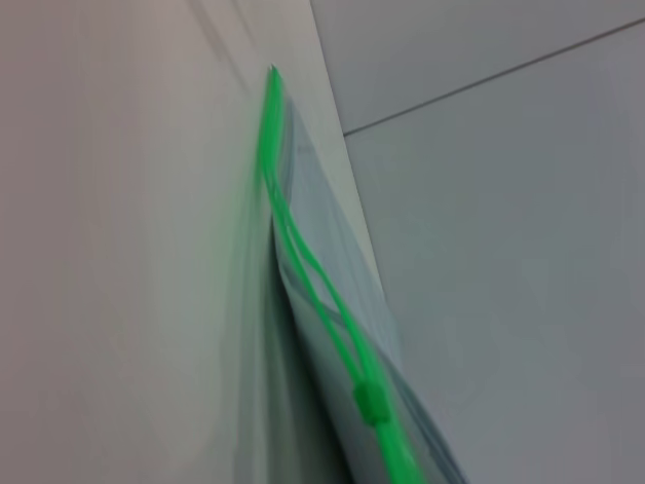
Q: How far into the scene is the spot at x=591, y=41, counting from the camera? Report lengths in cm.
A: I'd say 53.9cm.
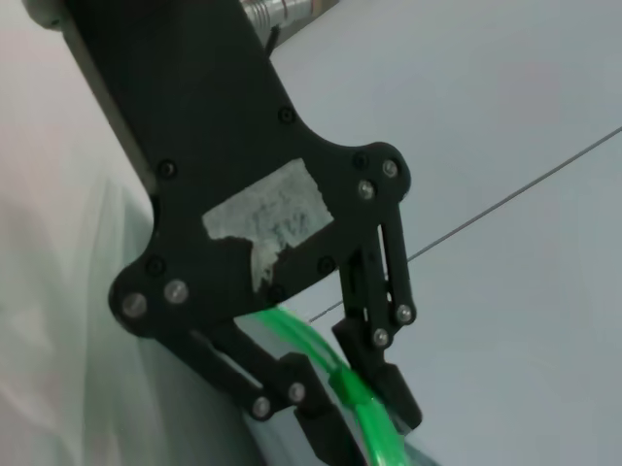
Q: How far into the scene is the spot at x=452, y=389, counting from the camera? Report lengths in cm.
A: I'd say 49.2cm.
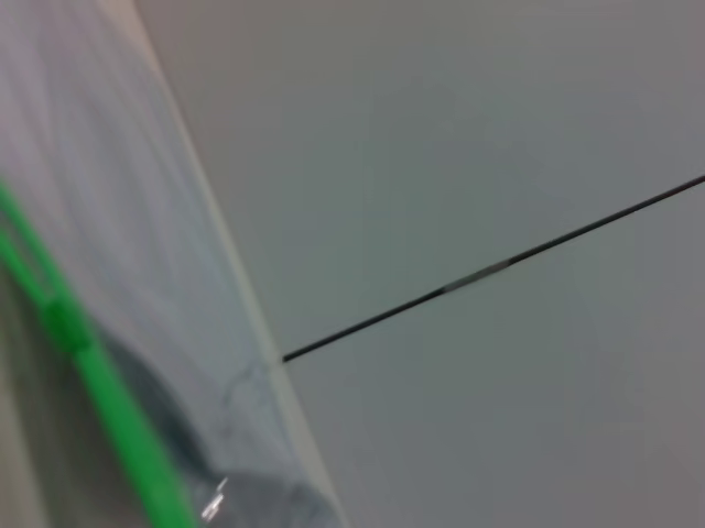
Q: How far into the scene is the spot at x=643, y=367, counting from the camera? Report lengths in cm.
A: I'd say 39.0cm.
